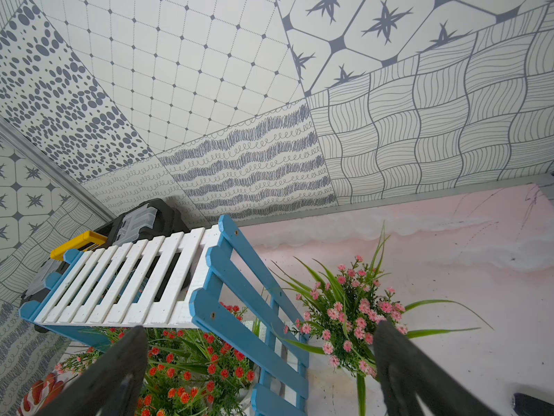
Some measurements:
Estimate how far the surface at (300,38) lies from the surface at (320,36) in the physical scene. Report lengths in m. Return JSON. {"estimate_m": 0.031}
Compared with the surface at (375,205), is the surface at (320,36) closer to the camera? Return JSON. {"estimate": true}
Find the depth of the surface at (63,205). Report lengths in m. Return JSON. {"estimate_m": 0.709}
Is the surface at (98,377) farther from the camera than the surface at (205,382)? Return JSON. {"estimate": false}
